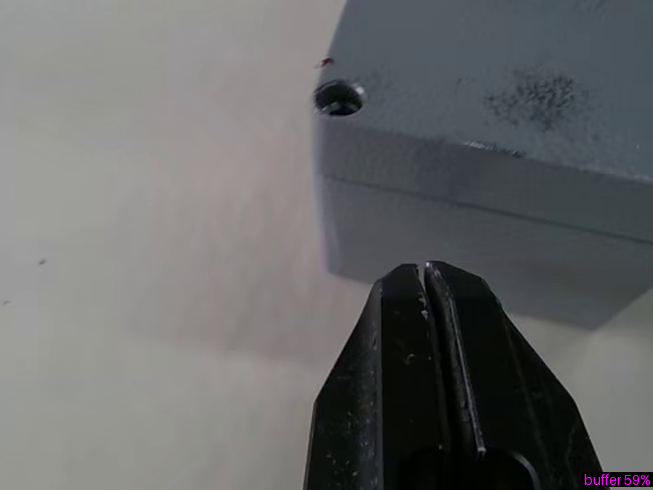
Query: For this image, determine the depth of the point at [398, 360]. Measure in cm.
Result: approximately 6.7 cm
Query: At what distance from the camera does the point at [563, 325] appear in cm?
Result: approximately 12.8 cm
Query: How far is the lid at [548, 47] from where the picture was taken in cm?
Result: approximately 9.4 cm
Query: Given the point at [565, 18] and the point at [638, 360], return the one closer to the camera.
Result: the point at [565, 18]
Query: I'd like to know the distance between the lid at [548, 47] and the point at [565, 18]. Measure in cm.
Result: approximately 1.0 cm
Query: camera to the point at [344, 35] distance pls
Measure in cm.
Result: approximately 9.6 cm
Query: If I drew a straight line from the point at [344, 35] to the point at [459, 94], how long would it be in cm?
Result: approximately 2.4 cm
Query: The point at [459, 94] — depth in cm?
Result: approximately 8.8 cm
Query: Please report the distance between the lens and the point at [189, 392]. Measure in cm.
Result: approximately 12.4 cm
